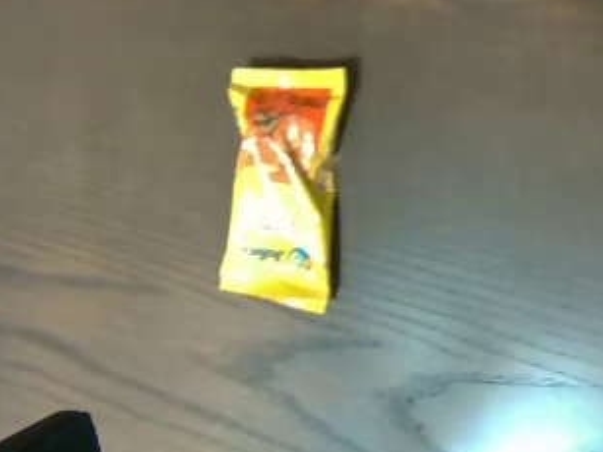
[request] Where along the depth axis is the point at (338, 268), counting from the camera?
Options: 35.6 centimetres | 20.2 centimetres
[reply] 35.6 centimetres
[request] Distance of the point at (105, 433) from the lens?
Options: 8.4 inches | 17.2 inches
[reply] 17.2 inches
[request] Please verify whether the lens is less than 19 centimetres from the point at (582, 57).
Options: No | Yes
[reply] No
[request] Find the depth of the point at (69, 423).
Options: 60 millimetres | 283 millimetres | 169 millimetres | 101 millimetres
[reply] 101 millimetres
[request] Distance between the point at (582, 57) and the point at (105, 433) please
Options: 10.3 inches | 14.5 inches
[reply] 14.5 inches
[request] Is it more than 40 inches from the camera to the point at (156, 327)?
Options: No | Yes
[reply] No
